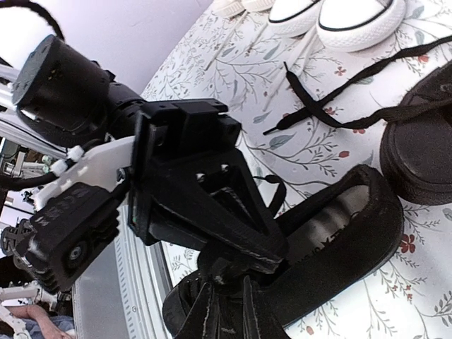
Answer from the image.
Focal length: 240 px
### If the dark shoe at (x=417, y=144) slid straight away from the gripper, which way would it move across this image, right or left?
right

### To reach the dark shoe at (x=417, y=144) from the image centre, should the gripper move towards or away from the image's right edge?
towards

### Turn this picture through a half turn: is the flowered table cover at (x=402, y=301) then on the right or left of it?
left

